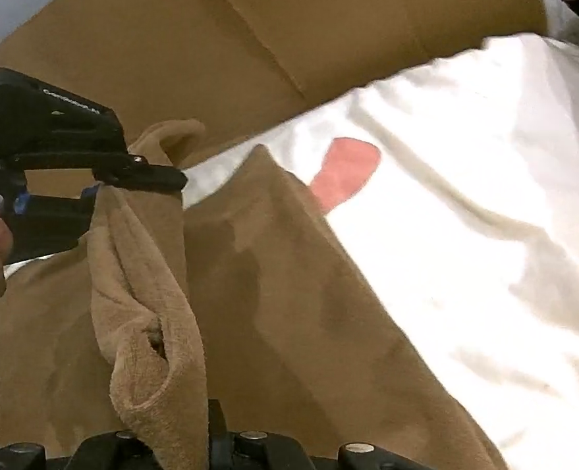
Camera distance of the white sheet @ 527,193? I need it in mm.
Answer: Approximately 256 millimetres
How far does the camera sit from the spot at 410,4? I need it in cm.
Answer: Approximately 34.8 centimetres
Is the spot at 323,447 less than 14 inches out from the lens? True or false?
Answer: True
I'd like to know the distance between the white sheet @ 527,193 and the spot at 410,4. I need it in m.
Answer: Approximately 0.182 metres
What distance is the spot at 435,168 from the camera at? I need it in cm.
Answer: Approximately 29.8 centimetres
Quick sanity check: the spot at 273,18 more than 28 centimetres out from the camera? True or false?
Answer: True
